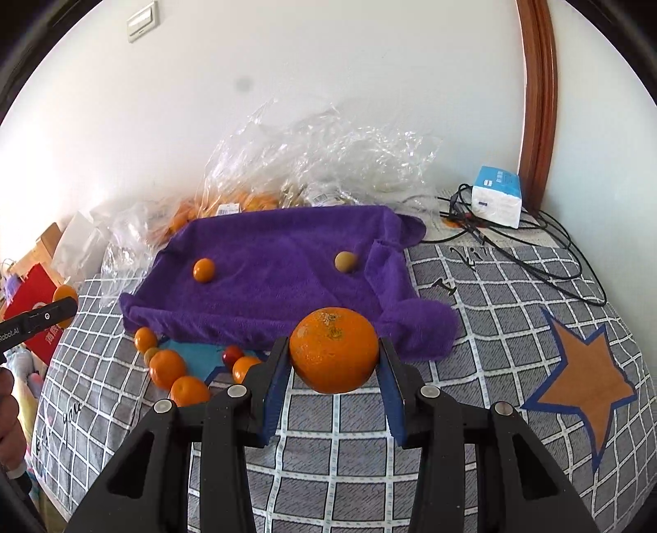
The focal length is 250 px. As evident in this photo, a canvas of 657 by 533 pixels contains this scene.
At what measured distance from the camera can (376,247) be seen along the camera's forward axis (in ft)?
0.887

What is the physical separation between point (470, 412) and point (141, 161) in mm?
696

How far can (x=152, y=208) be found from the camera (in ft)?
1.295

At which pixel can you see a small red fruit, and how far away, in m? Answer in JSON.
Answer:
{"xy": [232, 355], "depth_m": 0.214}

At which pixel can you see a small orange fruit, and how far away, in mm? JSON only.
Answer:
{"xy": [203, 269], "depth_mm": 300}

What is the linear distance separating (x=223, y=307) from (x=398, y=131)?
0.347 metres

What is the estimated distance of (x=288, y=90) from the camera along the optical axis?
0.361 metres

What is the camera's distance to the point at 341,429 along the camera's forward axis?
0.175m

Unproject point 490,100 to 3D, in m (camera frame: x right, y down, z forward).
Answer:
(0.315, -0.360, 0.338)

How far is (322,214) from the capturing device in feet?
1.169

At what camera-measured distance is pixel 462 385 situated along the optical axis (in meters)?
0.183

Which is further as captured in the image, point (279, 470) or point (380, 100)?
point (380, 100)

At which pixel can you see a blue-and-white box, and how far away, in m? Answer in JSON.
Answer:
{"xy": [497, 197], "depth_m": 0.324}

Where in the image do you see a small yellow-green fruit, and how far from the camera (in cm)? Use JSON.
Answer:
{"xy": [345, 261], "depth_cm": 28.8}

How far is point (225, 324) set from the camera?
0.224 meters

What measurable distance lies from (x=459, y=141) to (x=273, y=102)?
369 mm

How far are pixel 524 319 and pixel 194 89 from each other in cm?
64.7

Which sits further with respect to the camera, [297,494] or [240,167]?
[240,167]

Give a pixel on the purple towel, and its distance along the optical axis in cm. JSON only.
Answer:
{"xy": [279, 271], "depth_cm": 31.1}

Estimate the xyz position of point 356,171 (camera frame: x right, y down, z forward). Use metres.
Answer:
(0.039, -0.182, 0.400)

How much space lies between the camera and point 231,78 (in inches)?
13.13

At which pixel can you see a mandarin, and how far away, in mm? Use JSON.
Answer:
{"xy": [335, 355], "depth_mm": 98}

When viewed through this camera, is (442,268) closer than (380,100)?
Yes
